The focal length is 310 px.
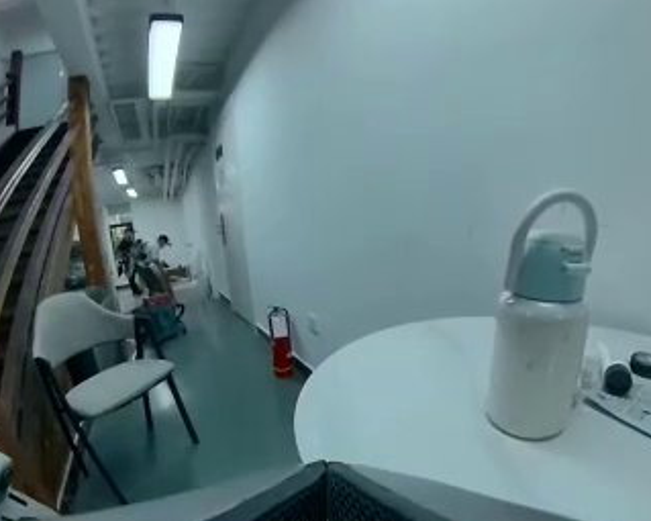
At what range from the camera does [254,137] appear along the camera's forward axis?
219.9cm

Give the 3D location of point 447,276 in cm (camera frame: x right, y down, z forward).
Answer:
(34.1, 3.9, 83.2)

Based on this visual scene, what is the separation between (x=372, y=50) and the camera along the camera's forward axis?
3.274 ft

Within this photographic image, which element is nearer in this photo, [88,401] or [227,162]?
[88,401]

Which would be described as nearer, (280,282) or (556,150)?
(556,150)

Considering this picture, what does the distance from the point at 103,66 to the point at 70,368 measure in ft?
8.276

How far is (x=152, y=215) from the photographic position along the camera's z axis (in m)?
4.431

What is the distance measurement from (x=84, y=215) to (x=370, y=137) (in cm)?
227.4

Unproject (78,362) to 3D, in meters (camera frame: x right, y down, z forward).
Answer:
(-1.416, 0.522, 1.429)

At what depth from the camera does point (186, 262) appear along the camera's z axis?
4699 mm

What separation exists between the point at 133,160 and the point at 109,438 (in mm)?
4156

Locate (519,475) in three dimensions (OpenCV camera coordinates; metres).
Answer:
(0.158, 0.165, 0.185)

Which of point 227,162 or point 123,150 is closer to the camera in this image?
point 227,162

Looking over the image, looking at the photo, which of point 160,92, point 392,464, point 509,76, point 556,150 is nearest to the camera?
point 392,464

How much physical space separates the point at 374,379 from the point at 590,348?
1.136 ft

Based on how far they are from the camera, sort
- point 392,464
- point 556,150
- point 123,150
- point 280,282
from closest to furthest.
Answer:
point 392,464 → point 556,150 → point 280,282 → point 123,150

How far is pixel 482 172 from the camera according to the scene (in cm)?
70.8

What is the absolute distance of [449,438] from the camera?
0.244 meters

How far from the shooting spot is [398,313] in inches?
40.59

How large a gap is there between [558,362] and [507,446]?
8.8cm

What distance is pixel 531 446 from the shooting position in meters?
0.212

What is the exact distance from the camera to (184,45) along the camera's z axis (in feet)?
7.733

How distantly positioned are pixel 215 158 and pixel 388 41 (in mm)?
2891
